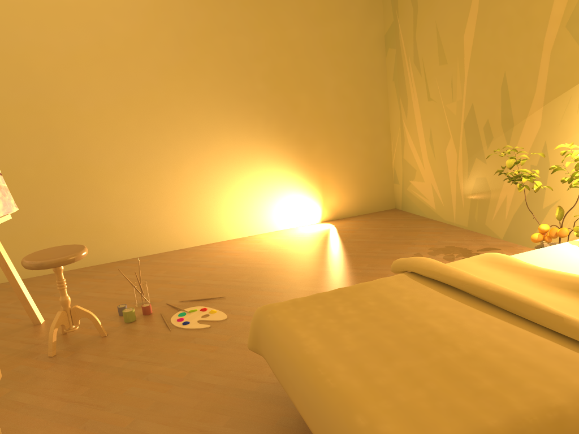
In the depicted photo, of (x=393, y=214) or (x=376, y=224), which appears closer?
(x=376, y=224)

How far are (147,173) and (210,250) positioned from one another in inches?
35.6

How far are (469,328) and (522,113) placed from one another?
95.4 inches

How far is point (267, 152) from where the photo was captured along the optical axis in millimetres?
4894

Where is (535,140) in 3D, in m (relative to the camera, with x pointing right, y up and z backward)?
(1.72, 0.54, -3.50)

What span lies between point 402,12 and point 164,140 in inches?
99.7

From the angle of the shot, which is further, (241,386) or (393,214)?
(393,214)

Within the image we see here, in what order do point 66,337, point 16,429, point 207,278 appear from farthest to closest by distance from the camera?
1. point 207,278
2. point 66,337
3. point 16,429

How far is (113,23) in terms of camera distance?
4249mm

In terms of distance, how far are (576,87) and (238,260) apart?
8.97 feet

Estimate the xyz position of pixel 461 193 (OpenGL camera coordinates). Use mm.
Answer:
(1499, 204, -4366)

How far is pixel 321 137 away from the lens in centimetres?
505

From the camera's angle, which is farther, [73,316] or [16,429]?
[73,316]

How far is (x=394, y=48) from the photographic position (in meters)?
4.96

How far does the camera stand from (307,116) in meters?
4.96

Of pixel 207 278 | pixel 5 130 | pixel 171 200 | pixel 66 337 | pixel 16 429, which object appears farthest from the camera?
pixel 171 200

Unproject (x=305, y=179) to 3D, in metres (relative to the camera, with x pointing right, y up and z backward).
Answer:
(0.16, 0.38, -5.07)

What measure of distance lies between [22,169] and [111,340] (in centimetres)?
209

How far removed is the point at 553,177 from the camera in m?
3.41

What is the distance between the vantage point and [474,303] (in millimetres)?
1881

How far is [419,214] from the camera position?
5043 millimetres

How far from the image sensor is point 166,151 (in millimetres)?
4572

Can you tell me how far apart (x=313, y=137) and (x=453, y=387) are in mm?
3874
